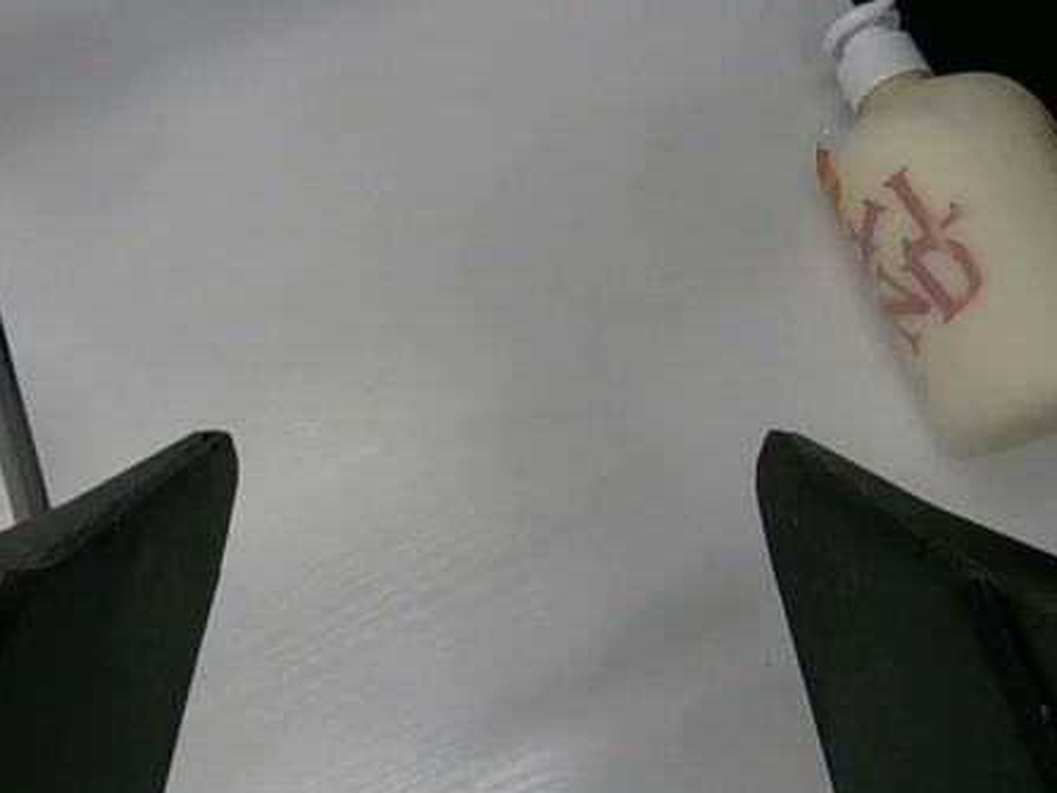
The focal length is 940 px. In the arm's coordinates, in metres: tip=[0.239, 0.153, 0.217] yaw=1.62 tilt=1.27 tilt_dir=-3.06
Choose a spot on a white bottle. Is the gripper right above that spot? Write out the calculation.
White bottle: at (1024, 313)
Going straight down, the gripper lands at: (559, 609)
Offset right in the picture ≈ 0.149 m
Offset up in the picture ≈ 0.076 m
Picture right, in the arm's axes = (cos(yaw), sin(yaw)) = (cos(1.62), sin(1.62)) = (-0.049, 0.999)
Picture up, in the arm's axes = (-sin(yaw), cos(yaw)) = (-0.999, -0.049)
Move = offset right × picture right + offset up × picture up = 0.149 × (-0.049, 0.999) + 0.076 × (-0.999, -0.049) = (-0.083, 0.145) m
New position = tip + move = (0.239, 0.153) + (-0.083, 0.145) = (0.156, 0.298) m
Distance to move = √((-0.083)² + 0.145²) = 0.167 m
Lined up (within 0.02 m)? 0.167 ≥ 0.02, so no
